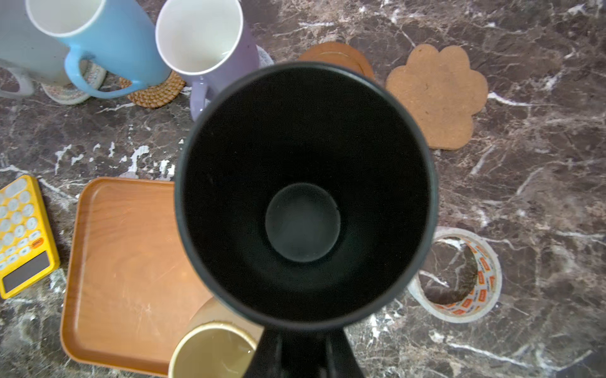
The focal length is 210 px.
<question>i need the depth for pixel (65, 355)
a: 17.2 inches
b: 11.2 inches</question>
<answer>b</answer>
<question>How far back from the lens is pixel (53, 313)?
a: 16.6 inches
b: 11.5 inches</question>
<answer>b</answer>
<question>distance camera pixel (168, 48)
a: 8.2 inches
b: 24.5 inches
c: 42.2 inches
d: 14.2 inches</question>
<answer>a</answer>
